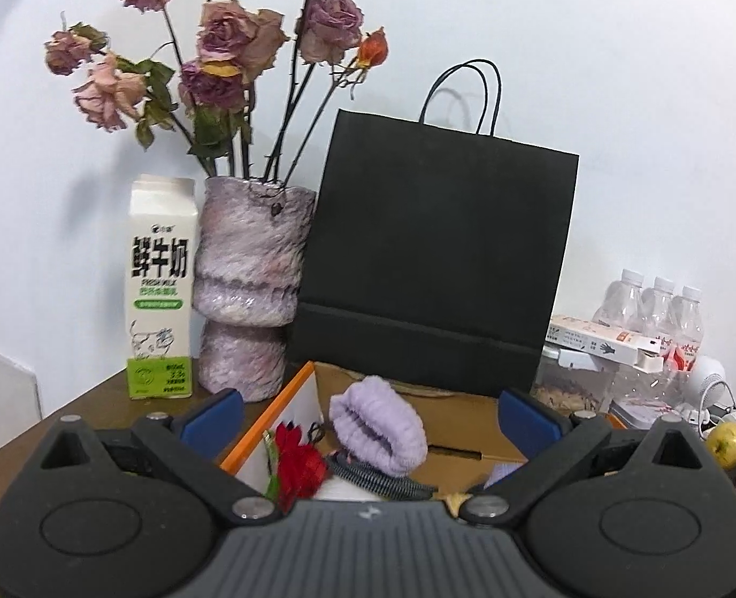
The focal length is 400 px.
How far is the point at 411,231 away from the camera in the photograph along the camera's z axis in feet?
1.231

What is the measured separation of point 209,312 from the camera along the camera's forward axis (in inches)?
15.00

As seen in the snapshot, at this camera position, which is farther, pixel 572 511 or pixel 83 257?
pixel 83 257

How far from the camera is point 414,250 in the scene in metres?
0.378

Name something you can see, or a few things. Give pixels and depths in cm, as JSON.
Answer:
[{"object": "vase", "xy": [250, 284], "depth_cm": 37.8}]

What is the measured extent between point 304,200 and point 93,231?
388mm

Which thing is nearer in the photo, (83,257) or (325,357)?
(325,357)

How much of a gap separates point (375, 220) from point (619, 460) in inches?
12.78

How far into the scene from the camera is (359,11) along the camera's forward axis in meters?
0.277

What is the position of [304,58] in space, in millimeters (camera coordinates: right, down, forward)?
(-55, -205, 292)

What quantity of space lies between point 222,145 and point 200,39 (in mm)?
126

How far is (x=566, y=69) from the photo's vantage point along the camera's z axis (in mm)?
423

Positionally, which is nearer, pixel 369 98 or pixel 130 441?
pixel 130 441

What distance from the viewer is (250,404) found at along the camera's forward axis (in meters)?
0.416

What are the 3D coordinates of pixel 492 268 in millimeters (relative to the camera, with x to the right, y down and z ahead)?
(119, -29, 370)

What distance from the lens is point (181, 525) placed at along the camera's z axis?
51 millimetres

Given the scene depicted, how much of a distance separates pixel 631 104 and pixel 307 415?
57.5cm

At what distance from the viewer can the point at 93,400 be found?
33.4cm
